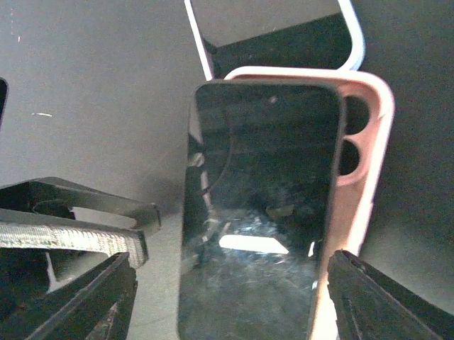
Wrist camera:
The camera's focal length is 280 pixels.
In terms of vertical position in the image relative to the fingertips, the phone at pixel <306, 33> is further up.
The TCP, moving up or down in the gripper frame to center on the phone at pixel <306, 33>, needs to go 73 millimeters up.
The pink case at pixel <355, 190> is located 63 millimeters from the end effector's fingertips.
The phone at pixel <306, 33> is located 114 millimeters from the end effector's fingertips.
